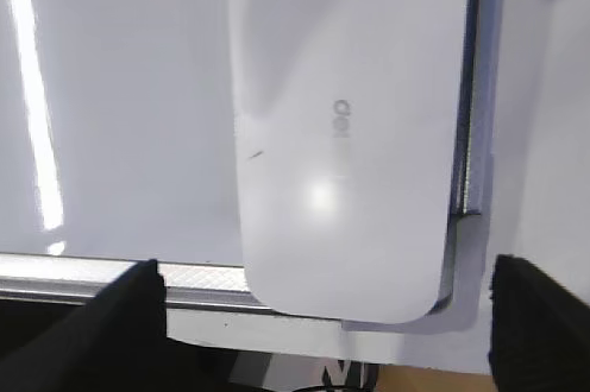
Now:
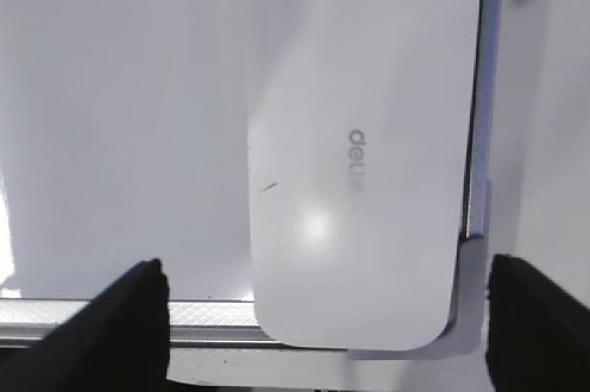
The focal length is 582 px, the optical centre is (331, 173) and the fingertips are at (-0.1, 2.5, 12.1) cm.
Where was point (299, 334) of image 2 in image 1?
[288, 302]
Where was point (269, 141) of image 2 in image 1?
[255, 109]
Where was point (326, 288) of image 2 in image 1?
[315, 258]
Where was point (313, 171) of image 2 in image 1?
[299, 140]
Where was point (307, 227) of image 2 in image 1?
[296, 196]
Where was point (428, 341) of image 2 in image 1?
[419, 315]
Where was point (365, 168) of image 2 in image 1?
[351, 138]
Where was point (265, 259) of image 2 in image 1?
[255, 228]
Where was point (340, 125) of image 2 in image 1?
[325, 94]
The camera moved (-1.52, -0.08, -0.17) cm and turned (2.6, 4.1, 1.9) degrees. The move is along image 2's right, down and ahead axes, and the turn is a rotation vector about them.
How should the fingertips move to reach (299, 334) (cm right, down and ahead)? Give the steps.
Match in image 1: (288, 302)
Lens distortion: small
Without the rotation = (288, 302) rotated by (-2.6, -4.1, -1.9) degrees = (250, 333)
Shift in x = 250 - 299 = -49 px
Pixels from centre = 250 - 331 = -81 px
Depth = (focal length * move right - pixels from centre * move ahead) / shift = (582 * (-1.52) - (-81) * (-0.17)) / (-49) = (-884.64 - 13.77) / (-49) = -898.41 / (-49) = 18.3 cm
Right of the camera = (x - centre x) * depth / focal length = (299 - 331) * 18.3 / 582 = -1.0 cm
Down from the camera = (y - centre y) * depth / focal length = (334 - 173) * 18.3 / 582 = 5.1 cm
Offset = (right, down, depth) - fingertips = (-1.0, 5.1, 18.3) - (-0.1, 2.5, 12.1) = (-0.9, 2.6, 6.2) cm
Is that point where the fingertips would close? no
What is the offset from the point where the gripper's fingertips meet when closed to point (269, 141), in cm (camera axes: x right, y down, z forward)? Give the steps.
Match in image 1: (255, 109)
Lens distortion: small
Without the rotation = (255, 109) rotated by (-2.6, -4.1, -1.9) degrees = (211, 138)
Shift in x = 211 - 269 = -58 px
Pixels from centre = 211 - 331 = -120 px
Depth = (focal length * move right - pixels from centre * move ahead) / shift = (582 * (-1.52) - (-120) * (-0.17)) / (-58) = (-884.64 - 20.4) / (-58) = -905.04 / (-58) = 15.6 cm
Right of the camera = (x - centre x) * depth / focal length = (269 - 331) * 15.6 / 582 = -1.7 cm
Down from the camera = (y - centre y) * depth / focal length = (141 - 173) * 15.6 / 582 = -0.9 cm
Offset = (right, down, depth) - fingertips = (-1.7, -0.9, 15.6) - (-0.1, 2.5, 12.1) = (-1.6, -3.4, 3.5) cm
Is that point where the fingertips would close? no
